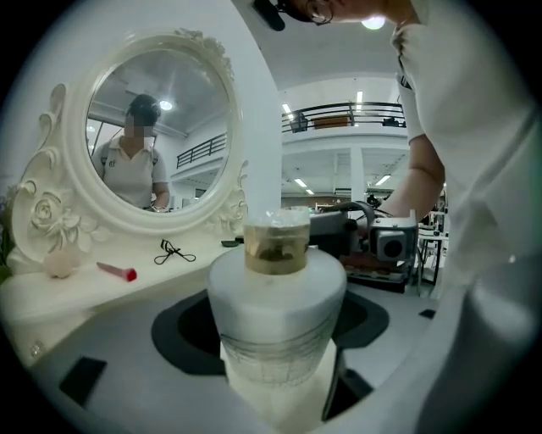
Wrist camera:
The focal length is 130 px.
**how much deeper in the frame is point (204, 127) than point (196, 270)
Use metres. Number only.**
3.6

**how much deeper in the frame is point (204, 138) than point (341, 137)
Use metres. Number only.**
1.6

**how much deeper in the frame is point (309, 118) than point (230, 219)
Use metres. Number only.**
2.3

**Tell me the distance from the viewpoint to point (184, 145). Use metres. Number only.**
4.4

